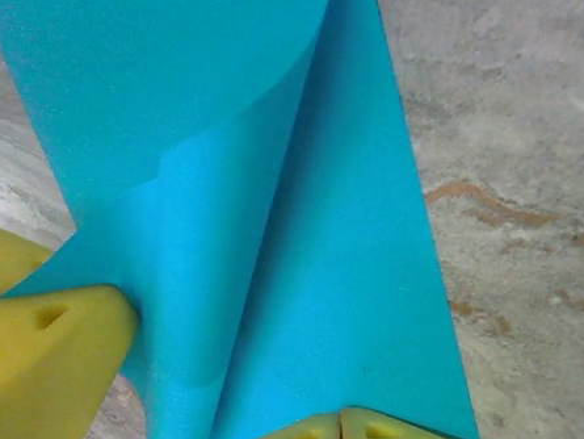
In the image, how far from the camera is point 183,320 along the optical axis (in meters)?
0.095

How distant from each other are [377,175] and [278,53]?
0.023 meters

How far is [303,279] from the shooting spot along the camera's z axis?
0.084 metres

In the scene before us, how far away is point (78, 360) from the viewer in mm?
102

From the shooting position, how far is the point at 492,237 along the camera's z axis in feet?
0.203

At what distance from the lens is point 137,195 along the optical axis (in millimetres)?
112

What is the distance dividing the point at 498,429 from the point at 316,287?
0.113 feet

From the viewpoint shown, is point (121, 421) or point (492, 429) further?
point (121, 421)

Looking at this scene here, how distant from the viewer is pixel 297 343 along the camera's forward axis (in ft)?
0.295

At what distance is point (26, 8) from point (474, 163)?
10.6 centimetres

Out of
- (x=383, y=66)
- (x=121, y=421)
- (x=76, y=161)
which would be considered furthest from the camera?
(x=121, y=421)

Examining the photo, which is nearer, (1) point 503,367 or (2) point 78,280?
(1) point 503,367

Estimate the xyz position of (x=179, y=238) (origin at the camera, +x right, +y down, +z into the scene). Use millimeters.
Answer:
(-19, 3, 89)

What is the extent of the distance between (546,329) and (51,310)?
3.49 inches

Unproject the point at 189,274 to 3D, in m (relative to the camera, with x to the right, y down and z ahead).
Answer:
(-0.017, 0.009, 0.089)

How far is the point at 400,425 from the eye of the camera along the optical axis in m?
0.079

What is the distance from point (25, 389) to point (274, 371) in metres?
0.044

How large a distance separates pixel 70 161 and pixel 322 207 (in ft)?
0.259

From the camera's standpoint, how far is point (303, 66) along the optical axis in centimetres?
7.1

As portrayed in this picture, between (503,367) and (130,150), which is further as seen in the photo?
(130,150)

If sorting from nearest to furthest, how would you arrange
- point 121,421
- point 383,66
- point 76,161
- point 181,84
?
point 383,66, point 181,84, point 76,161, point 121,421

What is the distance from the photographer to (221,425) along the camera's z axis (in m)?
0.114

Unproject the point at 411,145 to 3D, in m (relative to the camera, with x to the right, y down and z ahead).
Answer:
(0.015, -0.010, 0.065)
